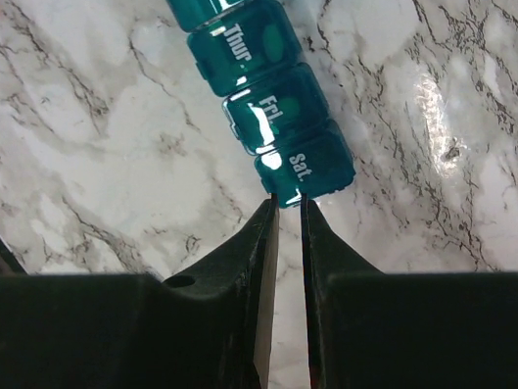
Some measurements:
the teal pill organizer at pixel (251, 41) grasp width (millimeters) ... 27
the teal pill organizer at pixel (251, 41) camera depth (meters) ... 0.150
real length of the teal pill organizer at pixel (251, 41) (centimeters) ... 4.2
